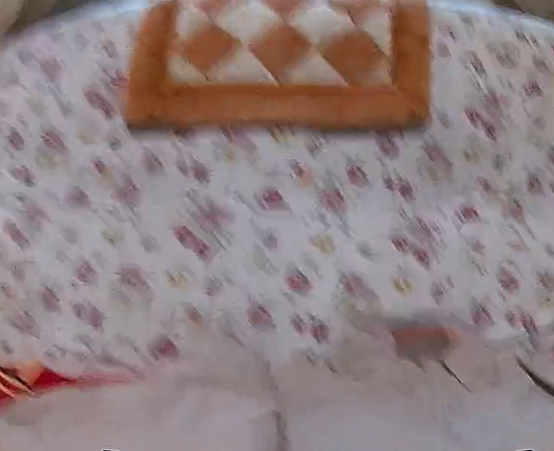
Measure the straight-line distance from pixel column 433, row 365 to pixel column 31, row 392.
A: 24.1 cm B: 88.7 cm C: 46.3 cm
C
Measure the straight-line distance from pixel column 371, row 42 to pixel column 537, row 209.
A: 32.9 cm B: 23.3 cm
A
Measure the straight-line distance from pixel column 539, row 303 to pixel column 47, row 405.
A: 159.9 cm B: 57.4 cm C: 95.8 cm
B
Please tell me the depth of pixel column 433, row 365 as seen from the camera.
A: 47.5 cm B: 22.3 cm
A
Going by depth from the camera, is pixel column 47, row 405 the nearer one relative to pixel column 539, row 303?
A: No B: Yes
B
